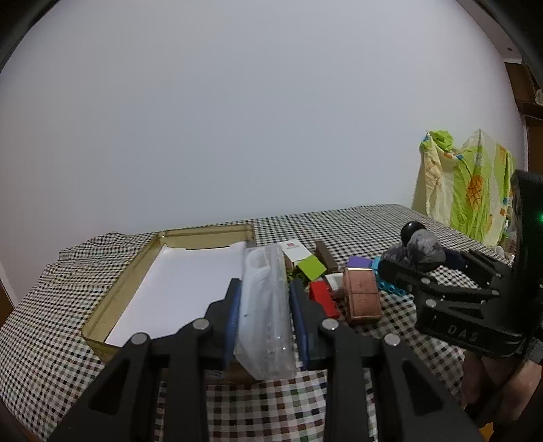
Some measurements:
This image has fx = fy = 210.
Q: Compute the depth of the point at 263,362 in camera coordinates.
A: I'd say 77 mm.
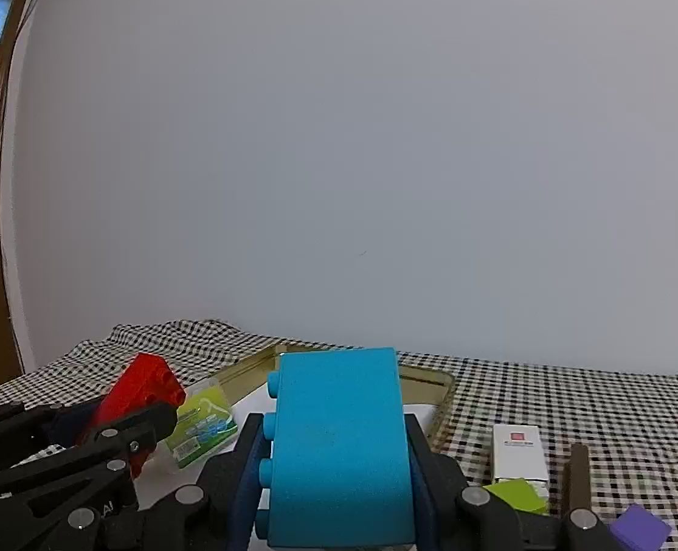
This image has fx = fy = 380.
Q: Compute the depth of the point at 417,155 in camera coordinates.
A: I'd say 542 mm.
